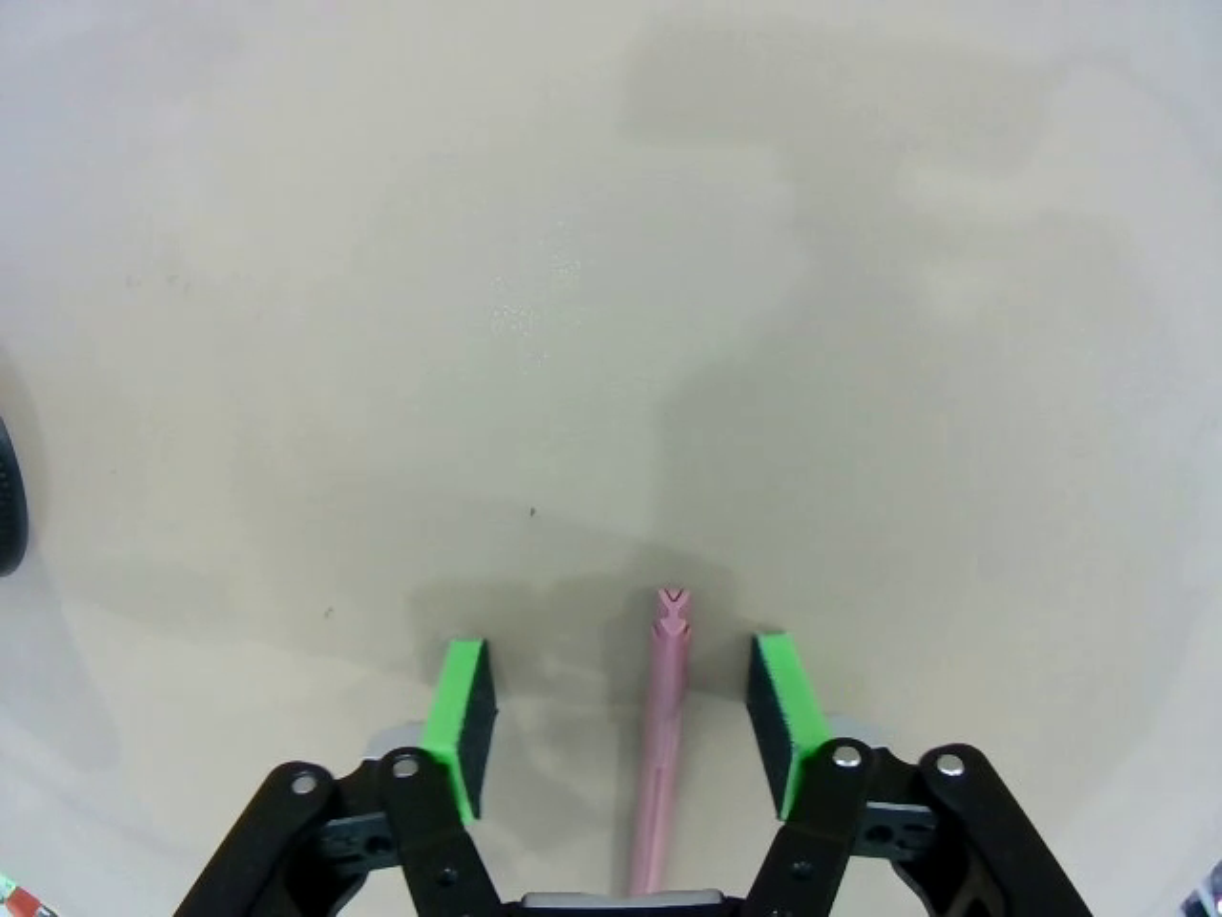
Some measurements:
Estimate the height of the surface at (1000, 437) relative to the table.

0in

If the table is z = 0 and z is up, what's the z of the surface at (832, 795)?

2in

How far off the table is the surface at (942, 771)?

2in

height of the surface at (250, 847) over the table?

3in

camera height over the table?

5in

